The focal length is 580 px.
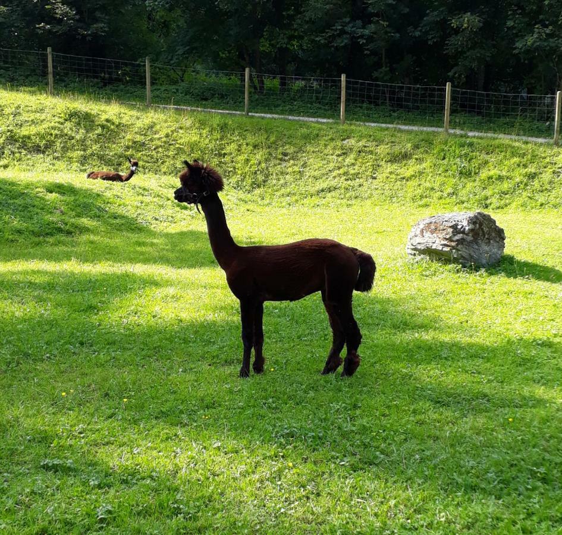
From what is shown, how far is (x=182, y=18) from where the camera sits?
33156mm

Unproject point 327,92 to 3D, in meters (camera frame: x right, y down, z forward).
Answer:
(2.24, -8.47, 28.19)

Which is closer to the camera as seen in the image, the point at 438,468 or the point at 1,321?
the point at 438,468

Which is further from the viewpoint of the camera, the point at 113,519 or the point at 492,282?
the point at 492,282

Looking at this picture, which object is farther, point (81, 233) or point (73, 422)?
point (81, 233)

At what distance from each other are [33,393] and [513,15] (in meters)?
26.7

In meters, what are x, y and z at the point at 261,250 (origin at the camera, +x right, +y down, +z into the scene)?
(-0.21, -0.18, 6.27)

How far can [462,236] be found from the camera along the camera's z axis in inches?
407

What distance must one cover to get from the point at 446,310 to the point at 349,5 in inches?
1004

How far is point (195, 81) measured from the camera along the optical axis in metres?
34.1

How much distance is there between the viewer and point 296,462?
4.55 meters

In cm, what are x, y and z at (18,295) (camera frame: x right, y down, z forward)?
(-397, 42, 880)

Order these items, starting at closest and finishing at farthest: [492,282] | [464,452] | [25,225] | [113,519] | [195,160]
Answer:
[113,519], [464,452], [195,160], [492,282], [25,225]

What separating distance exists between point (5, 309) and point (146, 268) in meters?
3.05

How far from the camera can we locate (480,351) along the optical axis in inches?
269

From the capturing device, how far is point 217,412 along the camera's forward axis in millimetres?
5414

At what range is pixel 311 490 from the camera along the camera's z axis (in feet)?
13.8

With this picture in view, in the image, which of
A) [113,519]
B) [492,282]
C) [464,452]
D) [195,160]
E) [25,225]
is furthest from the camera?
[25,225]

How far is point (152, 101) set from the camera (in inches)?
1083

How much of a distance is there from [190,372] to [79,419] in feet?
4.76

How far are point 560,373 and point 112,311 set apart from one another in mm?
5793

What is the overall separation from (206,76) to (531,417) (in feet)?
103

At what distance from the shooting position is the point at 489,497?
409 cm
